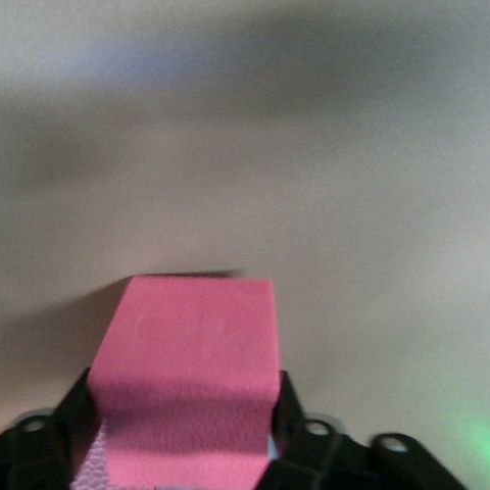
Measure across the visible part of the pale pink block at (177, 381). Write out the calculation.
Real size ≈ 6.2 cm
Endpoints: (89, 378), (277, 386)
Size in pixels = √((277 − 89)² + (386 − 378)²) = 188 px
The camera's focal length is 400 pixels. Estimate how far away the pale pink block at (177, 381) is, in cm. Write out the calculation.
Depth = focal length × real size / size in pixels = 400 × 6.2 / 188 = 13.2 cm
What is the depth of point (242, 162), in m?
0.16
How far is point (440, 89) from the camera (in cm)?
17.1
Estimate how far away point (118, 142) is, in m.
0.15
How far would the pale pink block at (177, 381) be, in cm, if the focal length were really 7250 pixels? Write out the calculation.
Depth = focal length × real size / size in pixels = 7250 × 6.2 / 188 = 239.1 cm
